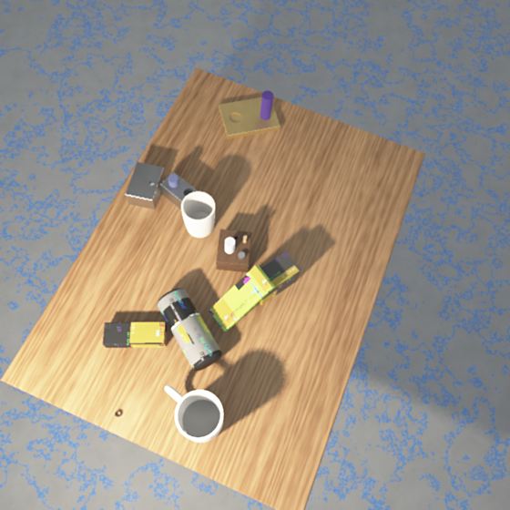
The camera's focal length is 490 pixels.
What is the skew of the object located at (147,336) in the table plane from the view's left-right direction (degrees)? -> 1
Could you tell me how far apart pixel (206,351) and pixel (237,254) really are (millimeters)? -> 180
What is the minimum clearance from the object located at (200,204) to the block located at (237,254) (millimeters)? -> 17
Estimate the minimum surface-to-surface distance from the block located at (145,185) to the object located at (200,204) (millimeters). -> 63
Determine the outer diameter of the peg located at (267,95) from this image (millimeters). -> 23
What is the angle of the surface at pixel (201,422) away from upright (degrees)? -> 90
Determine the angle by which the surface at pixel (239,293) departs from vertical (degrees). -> 51
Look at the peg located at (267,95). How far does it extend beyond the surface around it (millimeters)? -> 62
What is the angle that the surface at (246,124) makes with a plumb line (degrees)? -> 89
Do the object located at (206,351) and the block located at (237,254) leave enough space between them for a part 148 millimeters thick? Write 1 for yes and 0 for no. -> 0
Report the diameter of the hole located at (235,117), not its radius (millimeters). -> 25
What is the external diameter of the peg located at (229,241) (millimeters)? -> 17
